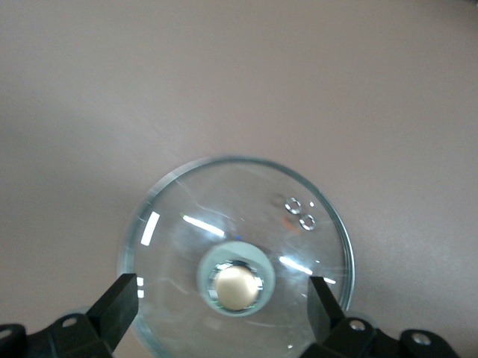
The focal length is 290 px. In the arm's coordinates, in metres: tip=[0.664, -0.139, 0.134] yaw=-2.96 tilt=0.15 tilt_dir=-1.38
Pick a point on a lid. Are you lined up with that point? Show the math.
Lid: at (229, 235)
Going straight down, the gripper lands at: (230, 257)
Gap right in the image ≈ -0.002 m
Gap up in the image ≈ 0.016 m
Image right, in the arm's axes = (cos(yaw), sin(yaw)) = (cos(-2.96), sin(-2.96)) = (-0.984, -0.181)
Image up, in the arm's axes = (-sin(yaw), cos(yaw)) = (0.181, -0.984)
Move = gap right × image right + gap up × image up = -0.002 × (-0.984, -0.181) + 0.016 × (0.181, -0.984) = (0.005, -0.015) m
Goal = tip + move = (0.664, -0.139) + (0.005, -0.015) = (0.669, -0.154) m
Distance to move = √(0.005² + (-0.015)²) = 0.016 m
Lined up (within 0.02 m)? 0.016 < 0.02, so yes
